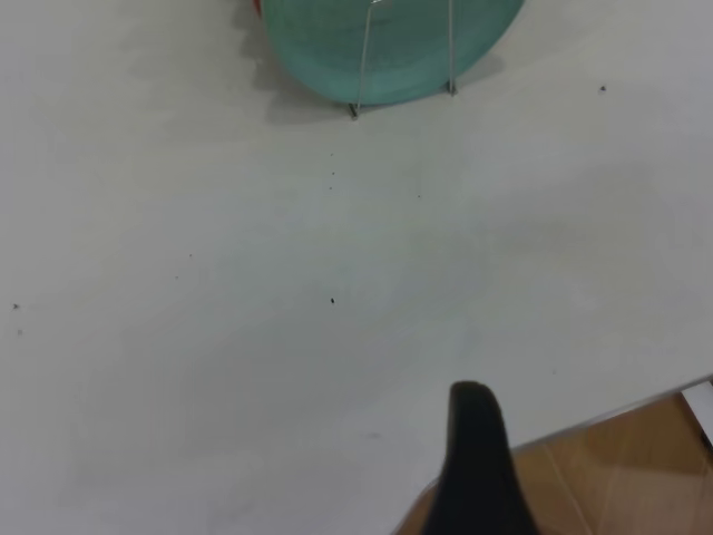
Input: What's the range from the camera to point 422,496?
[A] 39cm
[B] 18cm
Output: A
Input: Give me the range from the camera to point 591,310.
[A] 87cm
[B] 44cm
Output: B
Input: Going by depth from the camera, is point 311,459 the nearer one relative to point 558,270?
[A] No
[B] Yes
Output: B
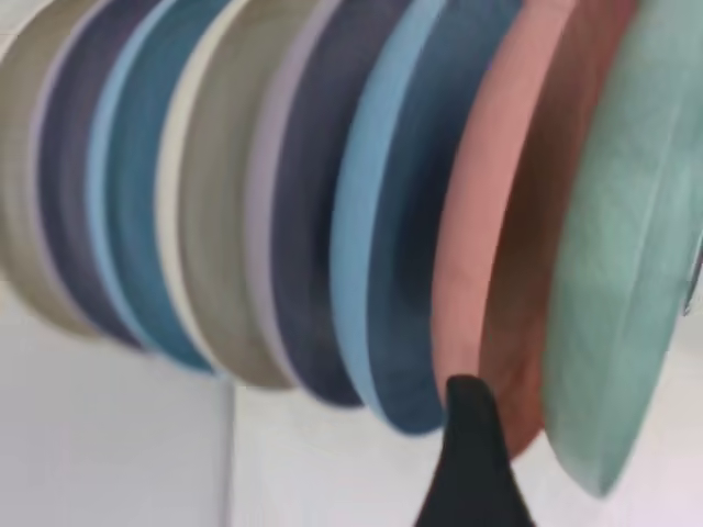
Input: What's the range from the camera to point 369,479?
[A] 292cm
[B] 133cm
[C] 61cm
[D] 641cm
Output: C
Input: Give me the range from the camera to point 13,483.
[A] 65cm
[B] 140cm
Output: A
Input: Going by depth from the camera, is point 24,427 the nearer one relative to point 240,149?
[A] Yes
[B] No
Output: B
